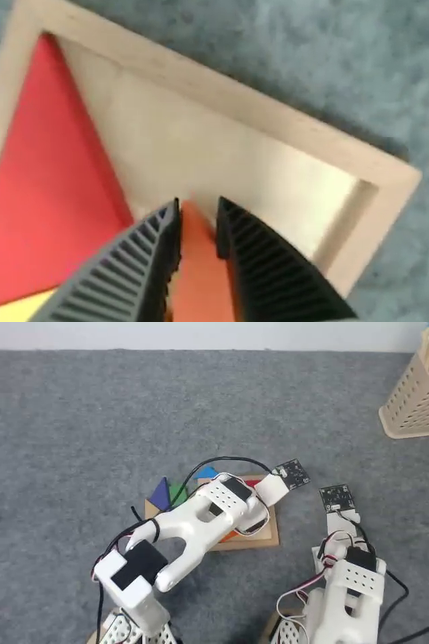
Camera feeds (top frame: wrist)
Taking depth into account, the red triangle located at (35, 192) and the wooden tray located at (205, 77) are 2.3in apart.
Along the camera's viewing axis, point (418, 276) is 4.9in out.
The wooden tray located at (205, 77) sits 4.1in from the camera.
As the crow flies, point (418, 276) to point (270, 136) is 2.5in.
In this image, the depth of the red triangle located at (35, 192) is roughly 4.6in.
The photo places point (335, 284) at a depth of 4.7in.
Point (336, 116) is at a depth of 4.4in.
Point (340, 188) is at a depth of 4.6in.
